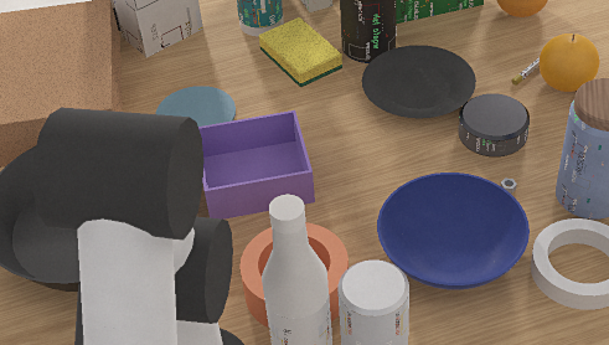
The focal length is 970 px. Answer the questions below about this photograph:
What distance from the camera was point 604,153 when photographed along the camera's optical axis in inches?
39.67

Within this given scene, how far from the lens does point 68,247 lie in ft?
3.62

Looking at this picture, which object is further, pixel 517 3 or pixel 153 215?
pixel 517 3

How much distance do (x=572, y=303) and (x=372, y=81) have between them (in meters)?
0.41

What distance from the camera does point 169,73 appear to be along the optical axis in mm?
1320

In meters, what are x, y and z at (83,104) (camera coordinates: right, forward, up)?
(-0.267, 1.178, 0.082)

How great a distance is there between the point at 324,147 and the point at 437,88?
0.581ft

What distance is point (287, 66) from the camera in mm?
1289

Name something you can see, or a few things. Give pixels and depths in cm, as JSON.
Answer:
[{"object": "can", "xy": [367, 13], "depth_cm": 124.7}, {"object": "bowl", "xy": [453, 230], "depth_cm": 108.4}, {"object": "plate", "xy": [418, 81], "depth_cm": 127.0}, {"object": "box", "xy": [47, 71], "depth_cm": 122.9}]

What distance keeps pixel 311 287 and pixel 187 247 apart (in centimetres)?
13.8

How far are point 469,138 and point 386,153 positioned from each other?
0.10 metres

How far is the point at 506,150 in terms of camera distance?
115.6 centimetres

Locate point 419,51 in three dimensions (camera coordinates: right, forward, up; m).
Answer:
(0.155, 1.298, 0.162)

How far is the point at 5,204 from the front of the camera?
1.13 m

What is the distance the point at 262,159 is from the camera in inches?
46.70

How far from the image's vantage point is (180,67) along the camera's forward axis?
1.33 metres
